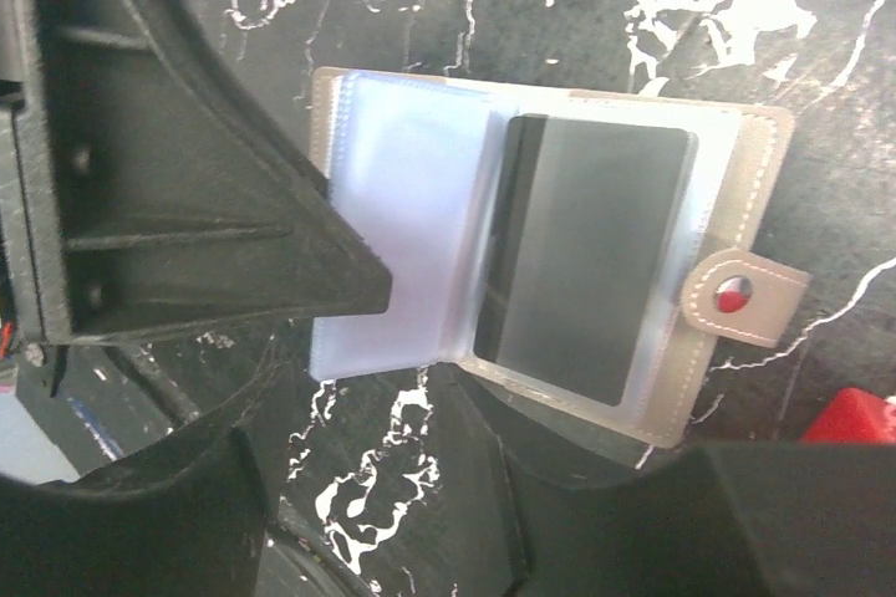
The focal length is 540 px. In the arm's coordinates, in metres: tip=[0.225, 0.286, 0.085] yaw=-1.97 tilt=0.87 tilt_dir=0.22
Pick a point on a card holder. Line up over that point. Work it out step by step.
Card holder: pixel (732, 146)
Spot straight below the gripper: (449, 330)
Offset right in the image ≈ 0.080 m
Offset up in the image ≈ 0.061 m
Image right, in the arm's axes = (cos(yaw), sin(yaw)) = (cos(-1.97), sin(-1.97)) = (-0.389, -0.921)
Image up, in the arm's axes = (-sin(yaw), cos(yaw)) = (0.921, -0.389)
Move = offset right × image right + offset up × image up = 0.080 × (-0.389, -0.921) + 0.061 × (0.921, -0.389) = (0.025, -0.097) m
New position = tip + move = (0.225, 0.286) + (0.025, -0.097) = (0.250, 0.189) m
Distance to move = √(0.025² + (-0.097)²) = 0.100 m
Lined up before moving (within 0.02 m)? 0.100 ≥ 0.02, so no
